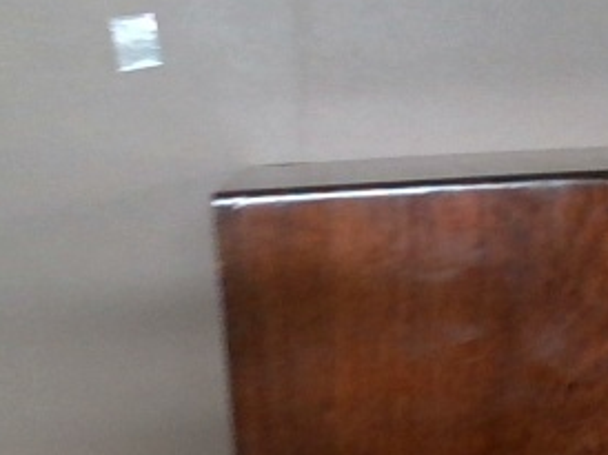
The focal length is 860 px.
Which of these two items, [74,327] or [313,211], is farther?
[74,327]

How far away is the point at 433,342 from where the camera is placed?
317 millimetres

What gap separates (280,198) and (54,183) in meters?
0.25

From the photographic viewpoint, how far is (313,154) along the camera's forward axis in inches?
20.44

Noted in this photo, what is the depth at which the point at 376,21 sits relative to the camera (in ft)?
1.68

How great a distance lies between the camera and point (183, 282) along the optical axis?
1.729ft

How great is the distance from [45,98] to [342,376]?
287 millimetres

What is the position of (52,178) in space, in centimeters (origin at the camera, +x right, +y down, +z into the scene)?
(-14.9, -2.8, 52.0)

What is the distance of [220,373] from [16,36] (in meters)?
0.23

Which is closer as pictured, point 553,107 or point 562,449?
point 562,449

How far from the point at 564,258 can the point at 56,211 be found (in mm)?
321

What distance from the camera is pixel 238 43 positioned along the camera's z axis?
1.680 ft

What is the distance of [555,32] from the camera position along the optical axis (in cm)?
51.3

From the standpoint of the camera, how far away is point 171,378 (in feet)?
1.75

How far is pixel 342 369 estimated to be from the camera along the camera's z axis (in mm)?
318

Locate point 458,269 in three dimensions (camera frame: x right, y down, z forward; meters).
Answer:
(0.056, 0.016, 0.314)

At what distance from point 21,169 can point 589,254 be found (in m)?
0.34

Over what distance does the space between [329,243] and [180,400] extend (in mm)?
260

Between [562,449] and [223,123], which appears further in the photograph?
[223,123]

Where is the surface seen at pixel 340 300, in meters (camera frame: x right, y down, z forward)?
(0.013, 0.027, 0.315)

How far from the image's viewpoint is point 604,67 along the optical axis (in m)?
0.52
